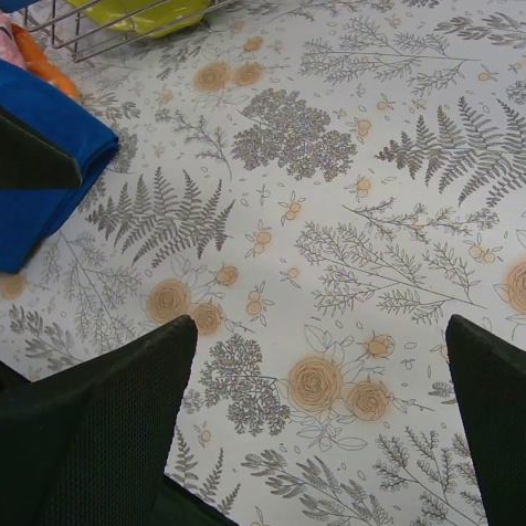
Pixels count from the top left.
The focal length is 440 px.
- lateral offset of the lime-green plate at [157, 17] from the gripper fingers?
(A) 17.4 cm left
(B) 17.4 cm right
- A
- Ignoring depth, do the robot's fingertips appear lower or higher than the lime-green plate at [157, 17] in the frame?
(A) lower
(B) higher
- A
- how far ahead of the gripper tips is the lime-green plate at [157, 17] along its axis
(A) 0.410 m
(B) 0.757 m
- A
